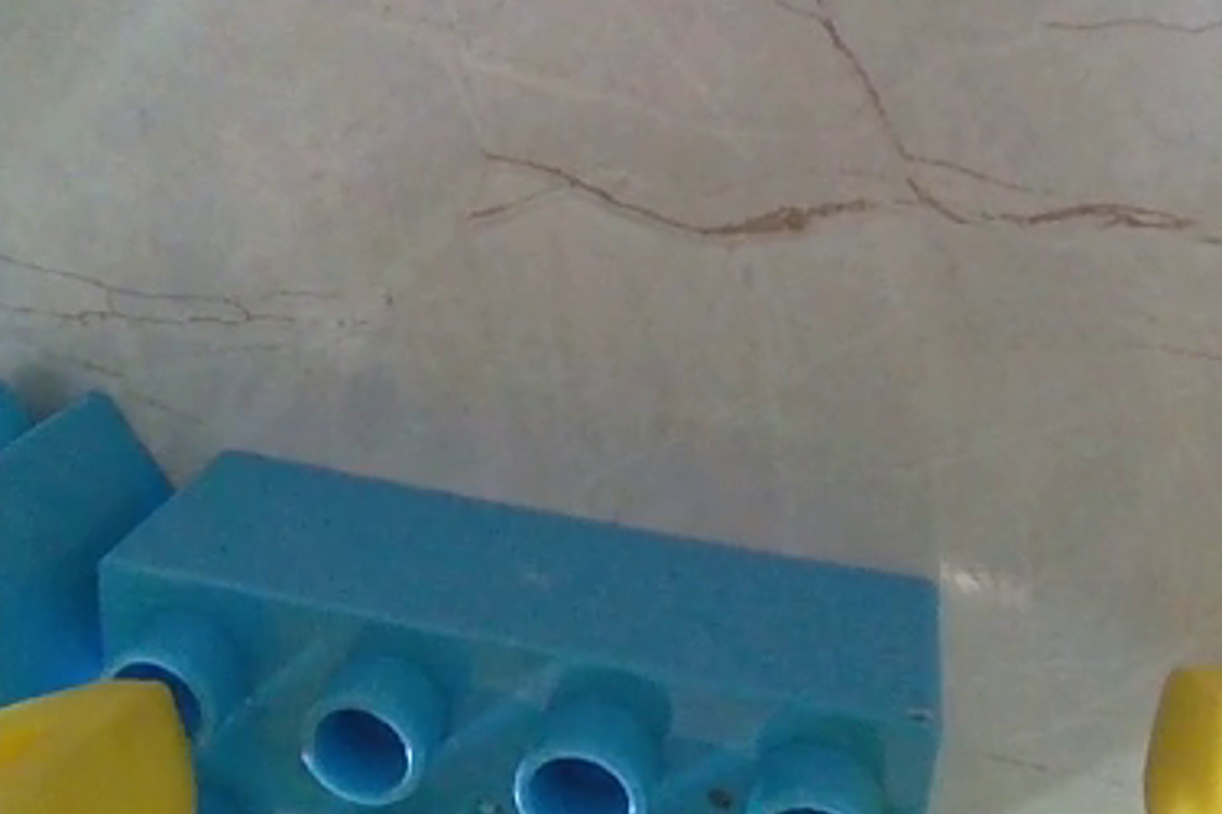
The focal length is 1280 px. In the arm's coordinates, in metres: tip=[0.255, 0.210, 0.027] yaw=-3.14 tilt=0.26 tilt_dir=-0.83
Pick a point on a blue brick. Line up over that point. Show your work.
Blue brick: pixel (588, 760)
Where the gripper would land: (663, 741)
Offset right in the image ≈ -0.005 m
Offset up in the image ≈ 0.000 m
Image right, in the arm's axes = (cos(yaw), sin(yaw)) = (cos(-3.14), sin(-3.14)) = (-1.000, -0.002)
Image up, in the arm's axes = (-sin(yaw), cos(yaw)) = (0.002, -1.000)
Move = offset right · image right + offset up · image up = -0.005 · (-1.000, -0.002) + 0.000 · (0.002, -1.000) = (0.005, 0.000) m
Goal = tip + move = (0.255, 0.210) + (0.005, 0.000) = (0.260, 0.210) m
Distance to move = √(0.005² + 0.000²) = 0.005 m
Lined up to begin with (within 0.02 m)? 0.005 < 0.02, so yes
